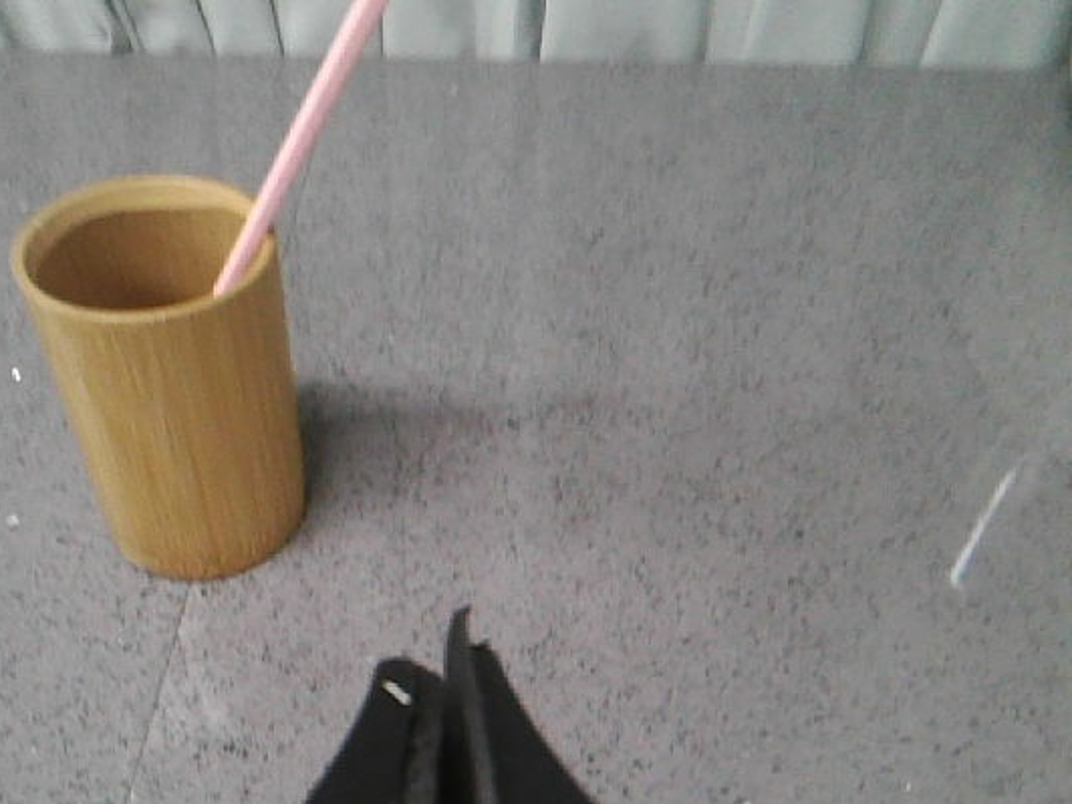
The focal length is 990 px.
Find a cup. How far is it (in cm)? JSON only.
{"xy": [174, 377], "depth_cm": 30.5}
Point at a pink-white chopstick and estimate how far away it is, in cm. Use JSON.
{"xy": [335, 61], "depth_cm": 26.9}
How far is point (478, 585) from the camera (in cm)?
38.1
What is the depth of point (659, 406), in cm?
44.7
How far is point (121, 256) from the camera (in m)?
0.350
